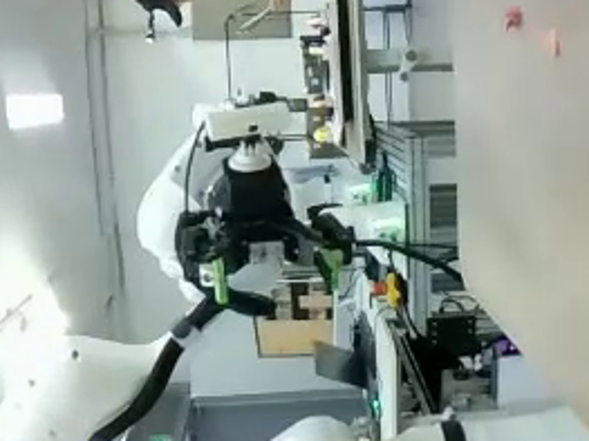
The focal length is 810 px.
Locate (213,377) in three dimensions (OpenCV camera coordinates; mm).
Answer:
(-517, 994, 5043)

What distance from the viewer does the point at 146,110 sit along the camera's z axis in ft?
19.71

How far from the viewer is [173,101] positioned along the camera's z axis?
19.633 ft

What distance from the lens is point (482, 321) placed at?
2.43m

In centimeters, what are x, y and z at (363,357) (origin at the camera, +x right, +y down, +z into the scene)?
(26.0, 51.6, 300.5)

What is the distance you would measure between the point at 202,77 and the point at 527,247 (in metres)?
5.39

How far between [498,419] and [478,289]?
0.16 meters

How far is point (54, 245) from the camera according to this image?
479.5 cm

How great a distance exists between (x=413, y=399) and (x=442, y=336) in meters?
0.23

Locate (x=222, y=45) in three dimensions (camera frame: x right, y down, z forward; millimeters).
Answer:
(-535, -1290, 5854)

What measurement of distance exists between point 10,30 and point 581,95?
418.2cm

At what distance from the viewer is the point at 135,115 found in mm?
6017

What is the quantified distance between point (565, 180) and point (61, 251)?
4.66 metres

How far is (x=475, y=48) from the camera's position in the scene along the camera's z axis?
0.89 meters

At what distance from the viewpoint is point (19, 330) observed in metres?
4.10

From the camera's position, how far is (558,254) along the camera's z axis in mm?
657

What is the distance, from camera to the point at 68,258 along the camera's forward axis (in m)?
5.07
